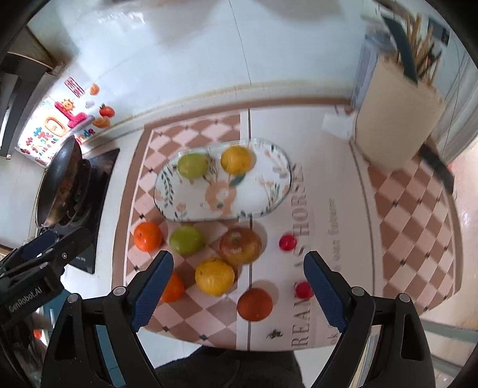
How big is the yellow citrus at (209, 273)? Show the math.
Actual size ≈ 5.9 cm
Edge pixels: (197, 266), (230, 287)
Apparent size = √((230 - 197)² + (287 - 266)²) = 39 px
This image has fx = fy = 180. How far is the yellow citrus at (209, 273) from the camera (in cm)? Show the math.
Distance = focal length × actual size / apparent size = 180 × 5.9 / 39 = 27.2 cm
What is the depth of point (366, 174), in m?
0.31
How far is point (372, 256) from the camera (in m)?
0.25
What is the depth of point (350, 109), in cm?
36.7
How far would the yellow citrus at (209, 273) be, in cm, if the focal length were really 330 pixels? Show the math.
Distance = focal length × actual size / apparent size = 330 × 5.9 / 39 = 49.9 cm
